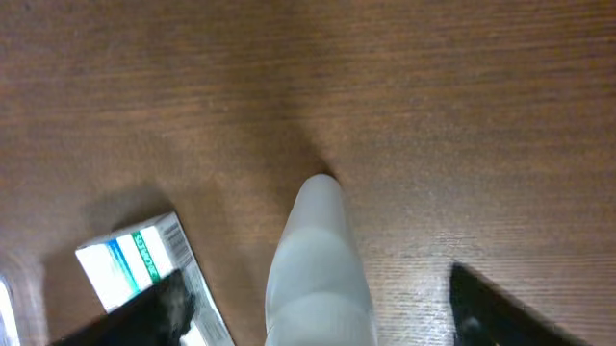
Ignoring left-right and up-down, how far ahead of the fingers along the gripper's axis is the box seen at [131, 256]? 0.059 m
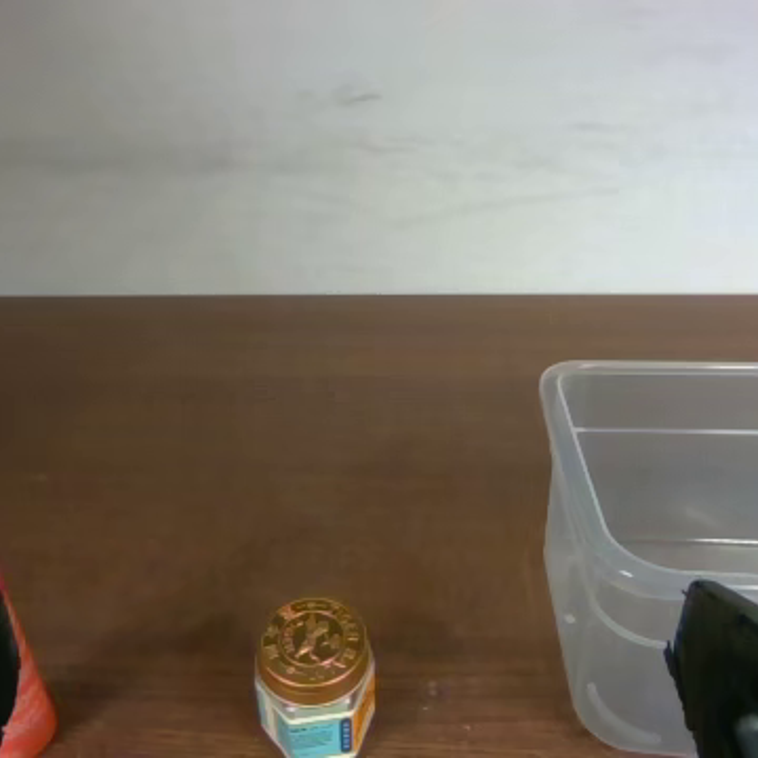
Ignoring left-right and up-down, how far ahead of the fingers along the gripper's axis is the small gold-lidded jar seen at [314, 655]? 0.100 m
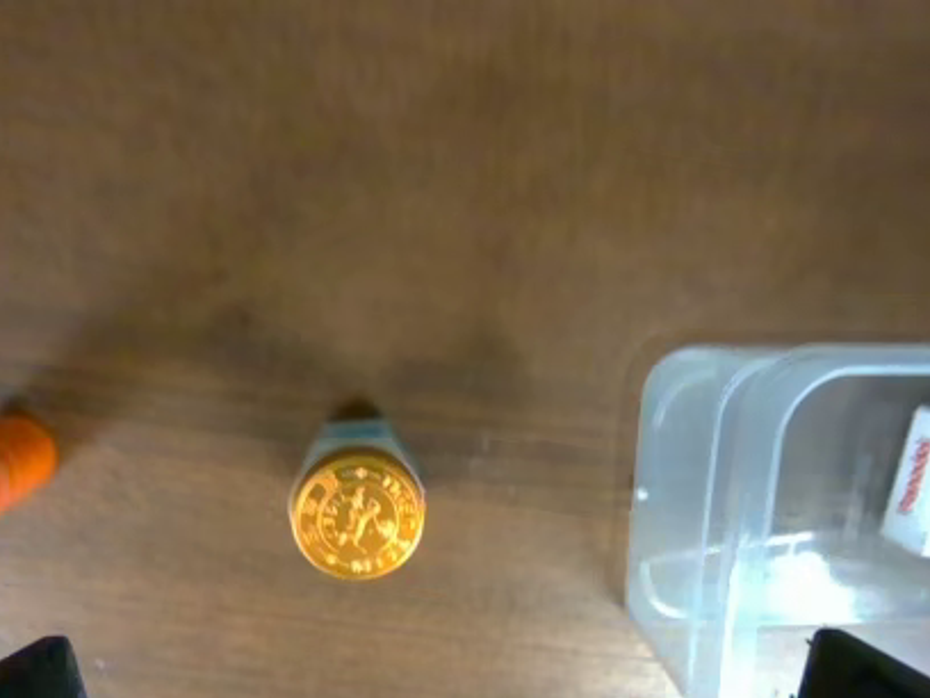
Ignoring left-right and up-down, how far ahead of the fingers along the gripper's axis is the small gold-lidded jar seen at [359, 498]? 0.114 m
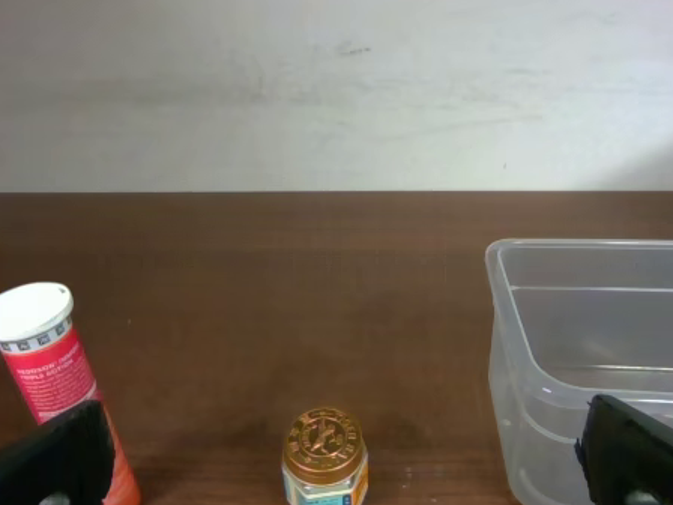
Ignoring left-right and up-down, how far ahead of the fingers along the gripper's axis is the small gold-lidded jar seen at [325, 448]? 0.100 m
